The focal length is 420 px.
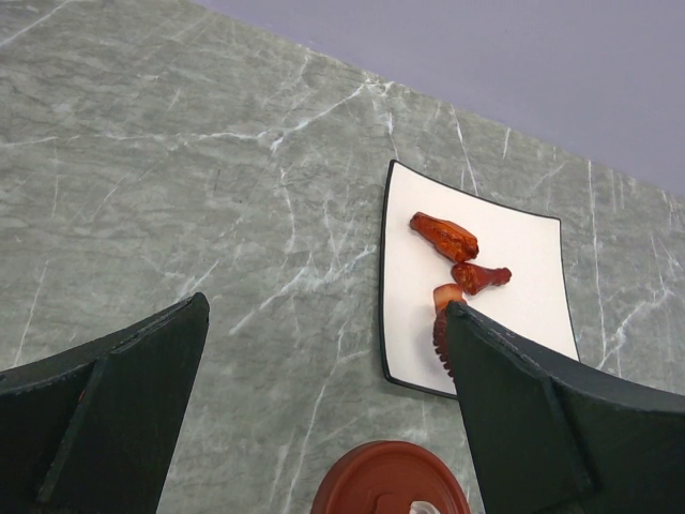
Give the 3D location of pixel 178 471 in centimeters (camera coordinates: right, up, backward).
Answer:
(-9.8, -12.8, -25.0)

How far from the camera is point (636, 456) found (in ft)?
0.17

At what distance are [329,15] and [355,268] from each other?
284 mm

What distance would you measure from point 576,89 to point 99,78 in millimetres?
531

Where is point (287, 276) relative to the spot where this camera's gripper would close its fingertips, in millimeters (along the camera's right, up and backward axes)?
(-37, 4, -185)

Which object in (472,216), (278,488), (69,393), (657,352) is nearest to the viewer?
(69,393)

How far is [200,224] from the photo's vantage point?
1.065 feet

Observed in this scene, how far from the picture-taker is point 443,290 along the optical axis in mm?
368

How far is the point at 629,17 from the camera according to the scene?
439 millimetres

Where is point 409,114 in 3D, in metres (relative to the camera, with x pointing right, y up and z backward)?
(0.080, 0.169, -0.486)

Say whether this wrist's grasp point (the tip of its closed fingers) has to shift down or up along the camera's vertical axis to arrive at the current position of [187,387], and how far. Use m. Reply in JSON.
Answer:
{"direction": "down", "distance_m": 0.023}

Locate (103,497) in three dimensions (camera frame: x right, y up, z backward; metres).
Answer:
(-0.051, -0.050, -0.088)

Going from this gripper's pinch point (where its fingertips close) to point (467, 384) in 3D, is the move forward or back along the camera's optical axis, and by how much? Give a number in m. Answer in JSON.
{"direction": "back", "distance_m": 0.026}

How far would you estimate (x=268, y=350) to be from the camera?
30.3 centimetres

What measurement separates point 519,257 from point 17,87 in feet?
1.52

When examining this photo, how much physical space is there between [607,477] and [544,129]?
0.60 metres

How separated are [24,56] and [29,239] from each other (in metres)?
0.16

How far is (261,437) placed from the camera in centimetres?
27.6

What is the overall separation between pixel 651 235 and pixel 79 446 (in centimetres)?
70.6

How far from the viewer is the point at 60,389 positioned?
0.07 metres

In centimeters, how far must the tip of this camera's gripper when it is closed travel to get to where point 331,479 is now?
17.3

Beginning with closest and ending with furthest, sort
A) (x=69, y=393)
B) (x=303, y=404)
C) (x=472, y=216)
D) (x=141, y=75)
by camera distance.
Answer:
(x=69, y=393) < (x=303, y=404) < (x=141, y=75) < (x=472, y=216)

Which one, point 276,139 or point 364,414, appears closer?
point 364,414

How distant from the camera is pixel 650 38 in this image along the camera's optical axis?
1.498 ft

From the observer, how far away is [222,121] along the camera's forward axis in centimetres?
37.5

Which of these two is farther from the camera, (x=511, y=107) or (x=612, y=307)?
(x=511, y=107)

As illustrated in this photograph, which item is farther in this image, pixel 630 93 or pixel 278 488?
pixel 630 93
